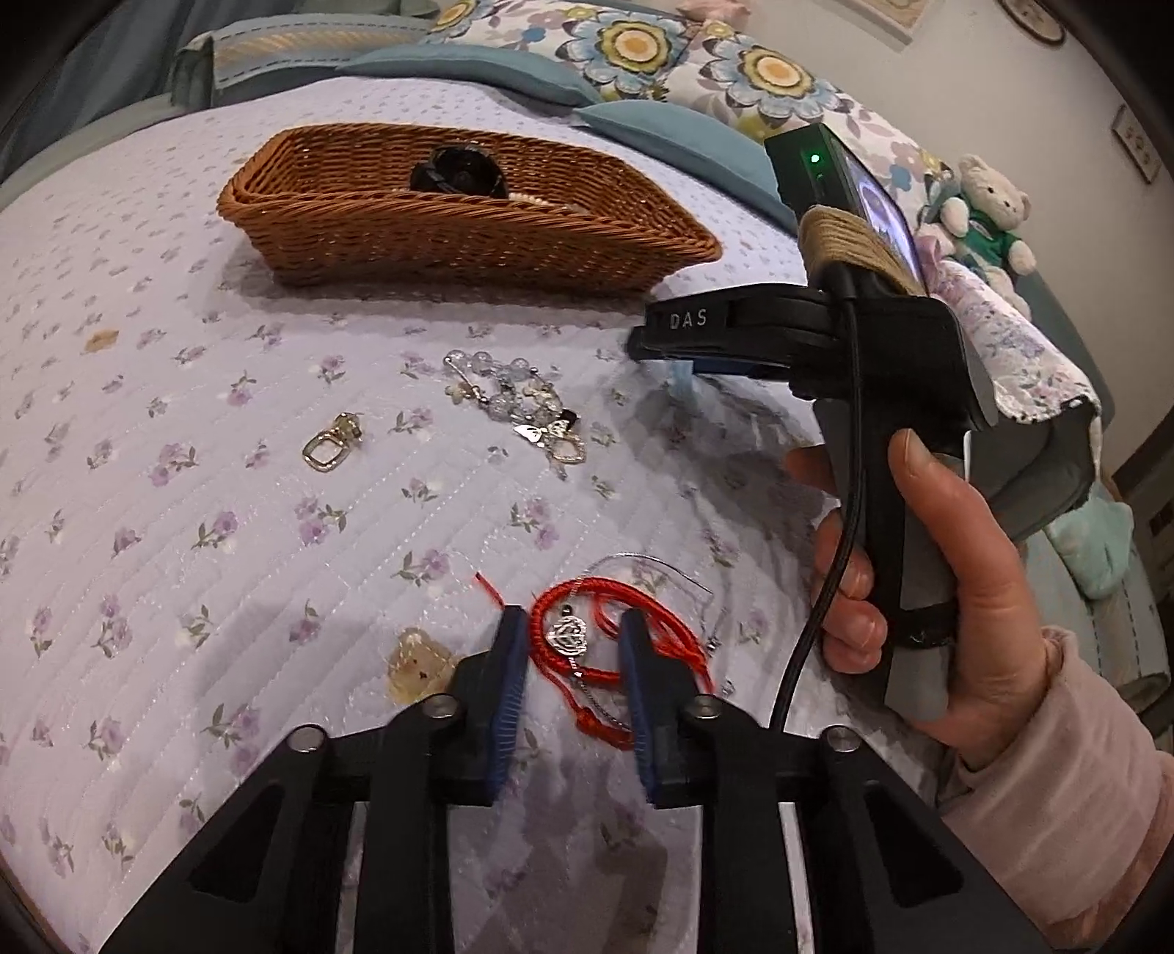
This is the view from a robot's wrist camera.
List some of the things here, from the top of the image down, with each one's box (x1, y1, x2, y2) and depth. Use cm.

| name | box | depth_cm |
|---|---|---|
| teal pillow | [576, 100, 798, 235] | 59.0 |
| brown wicker basket | [218, 124, 721, 294] | 13.9 |
| black round object | [409, 144, 509, 199] | 23.0 |
| gold metal clasp | [302, 412, 362, 473] | 14.5 |
| red braided bracelet | [475, 573, 714, 749] | 13.4 |

